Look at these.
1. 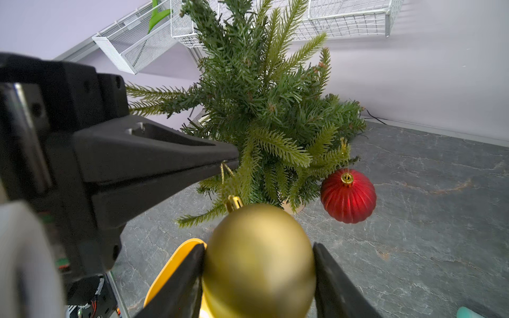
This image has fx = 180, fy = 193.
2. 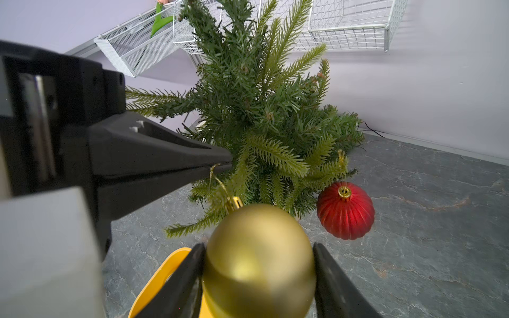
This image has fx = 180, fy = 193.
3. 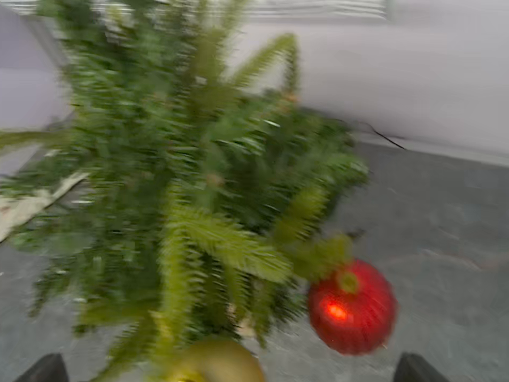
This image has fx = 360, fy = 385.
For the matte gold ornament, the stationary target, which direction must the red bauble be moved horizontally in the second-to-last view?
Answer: Left.
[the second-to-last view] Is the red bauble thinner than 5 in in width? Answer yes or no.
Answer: Yes.
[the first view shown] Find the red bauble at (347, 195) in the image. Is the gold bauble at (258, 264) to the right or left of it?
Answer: Left.
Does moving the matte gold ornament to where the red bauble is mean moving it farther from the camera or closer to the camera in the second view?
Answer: Farther.
